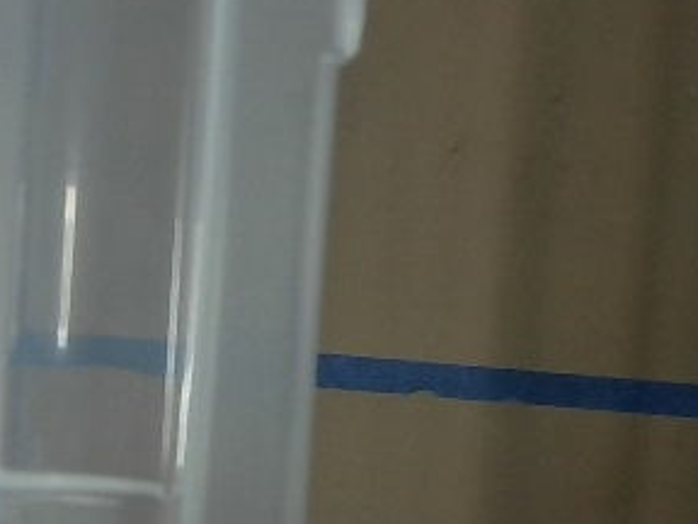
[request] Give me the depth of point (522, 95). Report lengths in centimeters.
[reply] Approximately 31.4 cm.
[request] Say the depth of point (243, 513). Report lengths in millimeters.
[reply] Somewhere near 327 mm.
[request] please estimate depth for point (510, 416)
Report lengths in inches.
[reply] 12.8 in.
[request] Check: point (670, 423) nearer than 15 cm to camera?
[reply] No
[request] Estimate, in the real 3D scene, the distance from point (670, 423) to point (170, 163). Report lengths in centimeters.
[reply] They're about 16.1 cm apart.
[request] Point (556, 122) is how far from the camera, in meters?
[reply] It's 0.315 m away.
